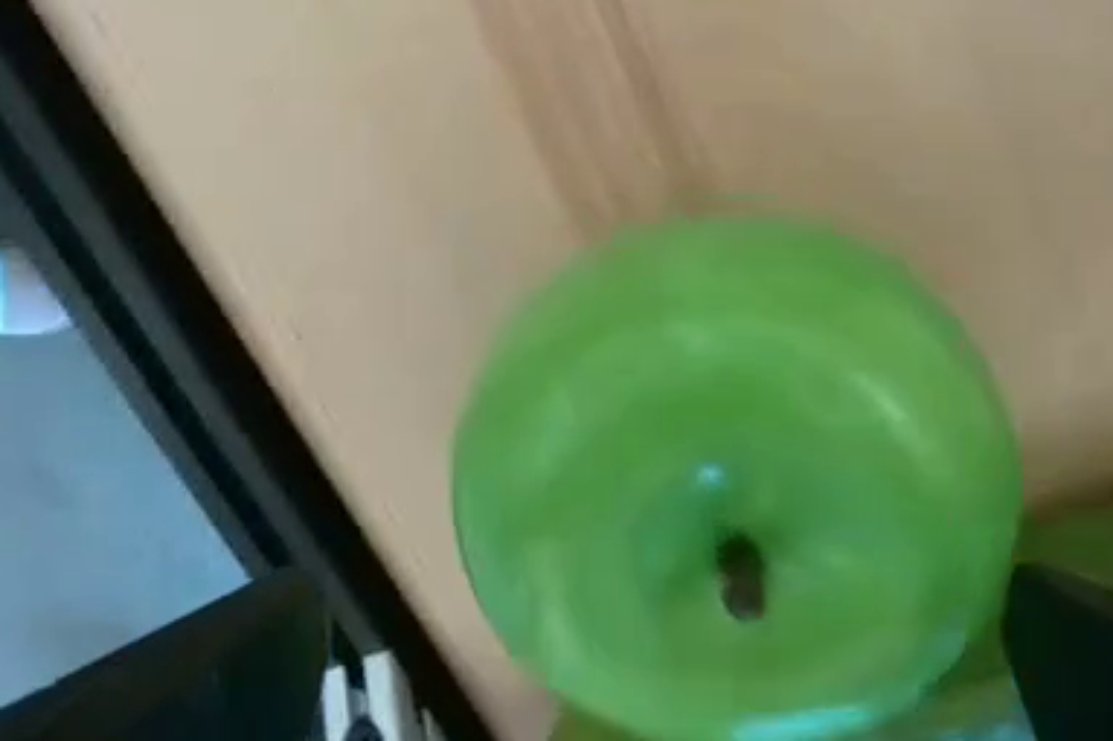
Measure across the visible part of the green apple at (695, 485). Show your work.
Physical size ≈ 7.8 cm
Opposite edges: (454, 485), (1018, 485)
Apparent size = 1018 - 454 = 564 px
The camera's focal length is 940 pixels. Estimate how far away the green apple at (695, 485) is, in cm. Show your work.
Distance = focal length · physical size / apparent size = 940 · 7.8 / 564 = 13.0 cm
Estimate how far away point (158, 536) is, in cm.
108.6
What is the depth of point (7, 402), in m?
1.014
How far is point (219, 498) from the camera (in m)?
0.191
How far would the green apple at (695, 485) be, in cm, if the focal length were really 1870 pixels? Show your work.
Distance = focal length · physical size / apparent size = 1870 · 7.8 / 564 = 25.9 cm
